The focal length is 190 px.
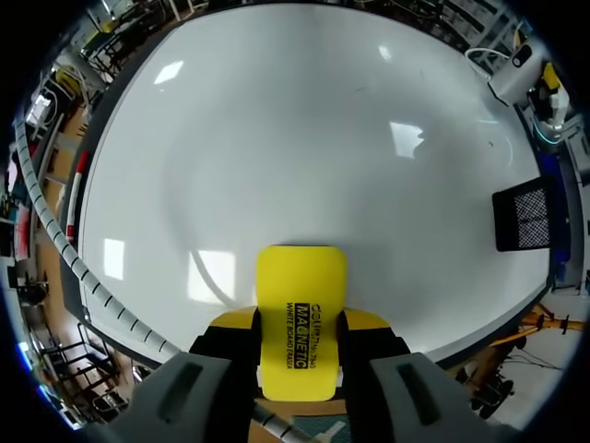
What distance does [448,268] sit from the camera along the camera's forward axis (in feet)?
0.437

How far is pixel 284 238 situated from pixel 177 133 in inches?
5.65

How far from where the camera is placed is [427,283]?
0.131 m

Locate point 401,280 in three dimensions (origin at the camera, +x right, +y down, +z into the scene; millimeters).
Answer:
(78, 42, 131)

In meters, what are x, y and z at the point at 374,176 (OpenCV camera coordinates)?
(0.059, -0.038, 0.141)

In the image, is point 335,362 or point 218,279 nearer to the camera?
point 335,362

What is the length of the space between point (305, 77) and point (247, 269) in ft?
0.608

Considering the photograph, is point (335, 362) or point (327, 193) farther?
point (327, 193)

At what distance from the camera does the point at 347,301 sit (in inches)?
5.11

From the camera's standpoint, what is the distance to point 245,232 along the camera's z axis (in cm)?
13.3

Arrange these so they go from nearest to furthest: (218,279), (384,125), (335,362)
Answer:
(335,362) < (218,279) < (384,125)

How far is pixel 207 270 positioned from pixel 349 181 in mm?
124

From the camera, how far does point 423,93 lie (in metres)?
0.159

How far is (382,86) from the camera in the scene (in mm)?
156

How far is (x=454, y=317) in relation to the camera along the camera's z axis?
0.127 metres

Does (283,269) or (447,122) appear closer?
(283,269)

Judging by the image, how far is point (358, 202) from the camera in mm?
138

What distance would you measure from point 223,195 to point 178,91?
15.6cm

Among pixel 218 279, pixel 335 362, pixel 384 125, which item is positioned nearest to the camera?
pixel 335 362

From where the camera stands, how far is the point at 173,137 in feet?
0.467

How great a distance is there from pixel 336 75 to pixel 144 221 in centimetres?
23.4

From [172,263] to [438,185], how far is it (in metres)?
0.238

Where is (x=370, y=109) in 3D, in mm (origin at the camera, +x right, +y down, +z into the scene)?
(66, -109, 151)
